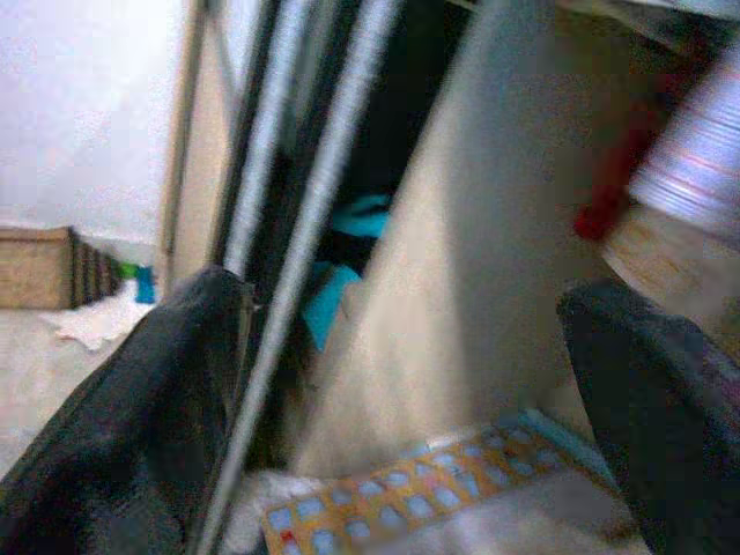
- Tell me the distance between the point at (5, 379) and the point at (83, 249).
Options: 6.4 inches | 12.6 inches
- 12.6 inches
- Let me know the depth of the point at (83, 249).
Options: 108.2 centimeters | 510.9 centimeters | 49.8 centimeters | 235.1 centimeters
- 108.2 centimeters
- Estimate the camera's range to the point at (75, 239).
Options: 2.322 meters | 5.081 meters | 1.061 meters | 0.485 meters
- 1.061 meters
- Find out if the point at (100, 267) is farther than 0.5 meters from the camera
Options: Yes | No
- Yes
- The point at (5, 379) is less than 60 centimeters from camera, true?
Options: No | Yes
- No
